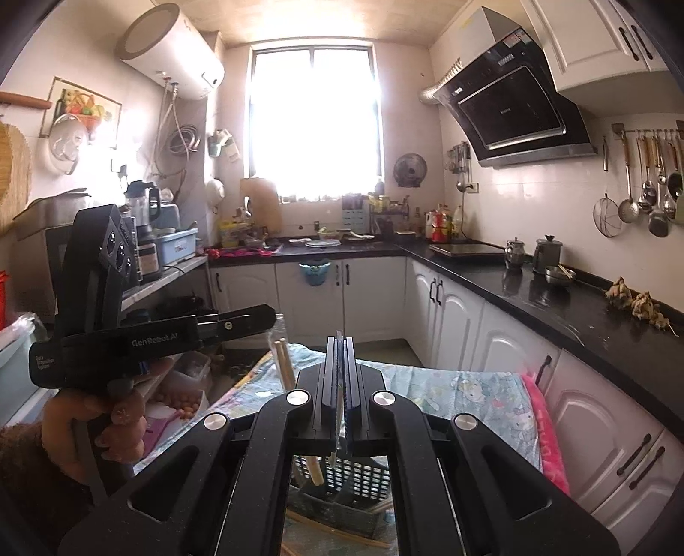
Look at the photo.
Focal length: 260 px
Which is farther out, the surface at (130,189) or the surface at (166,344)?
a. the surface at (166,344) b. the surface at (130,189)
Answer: b.
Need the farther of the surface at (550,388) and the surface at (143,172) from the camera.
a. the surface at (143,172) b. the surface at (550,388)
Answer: a.
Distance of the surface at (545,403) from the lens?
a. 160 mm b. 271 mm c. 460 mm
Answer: c.
